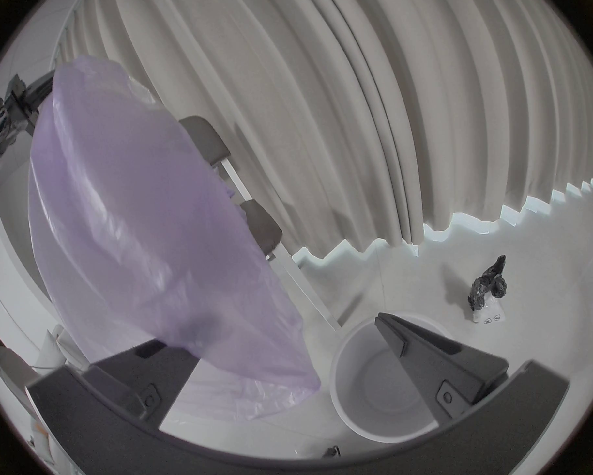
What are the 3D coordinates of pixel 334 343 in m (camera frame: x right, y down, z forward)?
(0.128, 0.354, 0.504)

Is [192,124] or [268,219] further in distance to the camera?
[192,124]

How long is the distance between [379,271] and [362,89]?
24.44 inches

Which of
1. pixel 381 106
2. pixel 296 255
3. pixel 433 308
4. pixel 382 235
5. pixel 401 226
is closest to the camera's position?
pixel 381 106

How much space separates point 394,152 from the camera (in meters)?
0.41

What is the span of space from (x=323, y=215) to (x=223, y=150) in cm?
46.8

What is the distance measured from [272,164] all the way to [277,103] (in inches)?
8.38

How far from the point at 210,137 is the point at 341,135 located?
1.429 feet

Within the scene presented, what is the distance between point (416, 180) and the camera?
1.488 feet

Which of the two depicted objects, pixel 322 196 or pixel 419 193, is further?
pixel 322 196

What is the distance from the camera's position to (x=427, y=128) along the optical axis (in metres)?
0.38

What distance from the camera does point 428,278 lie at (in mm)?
498

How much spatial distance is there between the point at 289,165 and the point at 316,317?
57.6cm

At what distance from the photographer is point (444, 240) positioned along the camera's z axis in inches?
22.08

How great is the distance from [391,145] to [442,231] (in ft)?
1.55

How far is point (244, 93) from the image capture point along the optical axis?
421 mm

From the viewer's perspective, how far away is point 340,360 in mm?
271

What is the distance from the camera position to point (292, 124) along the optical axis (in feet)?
1.69

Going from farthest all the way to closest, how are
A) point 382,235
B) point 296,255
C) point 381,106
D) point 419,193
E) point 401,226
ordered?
point 296,255, point 382,235, point 401,226, point 419,193, point 381,106

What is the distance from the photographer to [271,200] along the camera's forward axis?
76.1cm

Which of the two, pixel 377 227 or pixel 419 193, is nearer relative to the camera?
pixel 419 193

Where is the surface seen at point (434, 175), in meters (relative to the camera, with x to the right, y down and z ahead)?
(0.472, -0.209, 0.453)

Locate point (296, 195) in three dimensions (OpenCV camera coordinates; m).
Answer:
(0.002, -0.162, 0.636)
